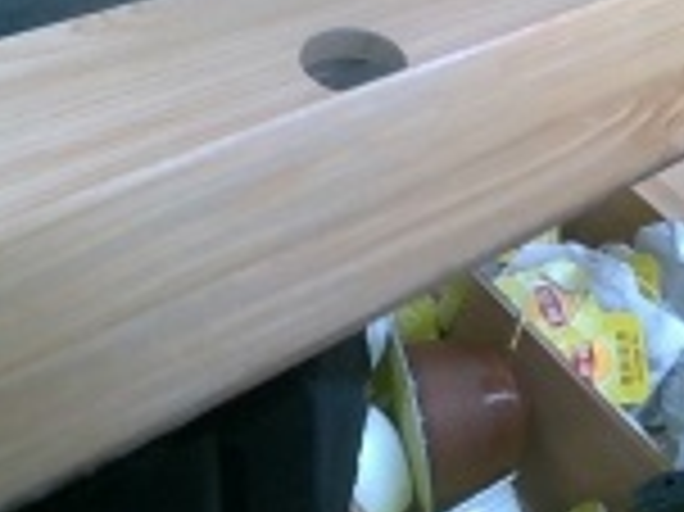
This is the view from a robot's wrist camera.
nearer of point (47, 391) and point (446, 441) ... point (47, 391)
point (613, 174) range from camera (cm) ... 8
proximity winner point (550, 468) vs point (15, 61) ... point (550, 468)
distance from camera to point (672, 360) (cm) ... 28
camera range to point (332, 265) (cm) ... 7
